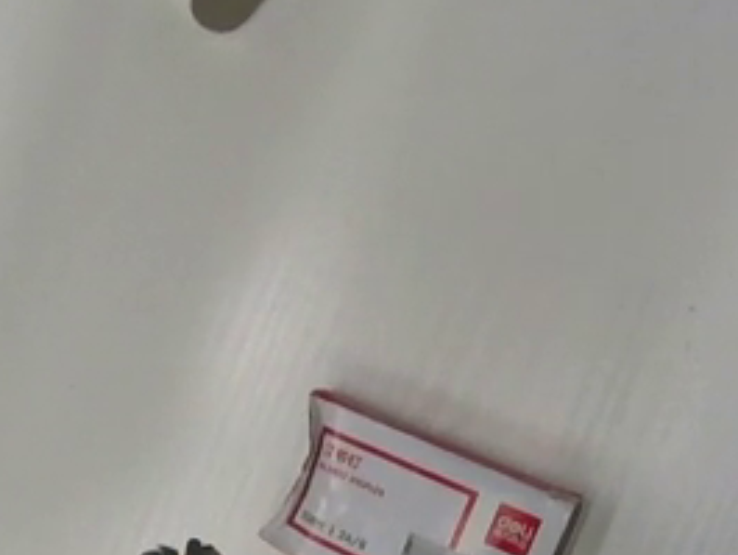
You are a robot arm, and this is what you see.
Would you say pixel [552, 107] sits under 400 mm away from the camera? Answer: Yes.
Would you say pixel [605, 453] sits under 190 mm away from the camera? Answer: No.
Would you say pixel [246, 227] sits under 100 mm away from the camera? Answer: No.
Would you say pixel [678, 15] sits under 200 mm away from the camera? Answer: No.
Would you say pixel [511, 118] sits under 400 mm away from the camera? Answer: Yes.
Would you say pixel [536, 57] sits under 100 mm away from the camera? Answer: No.
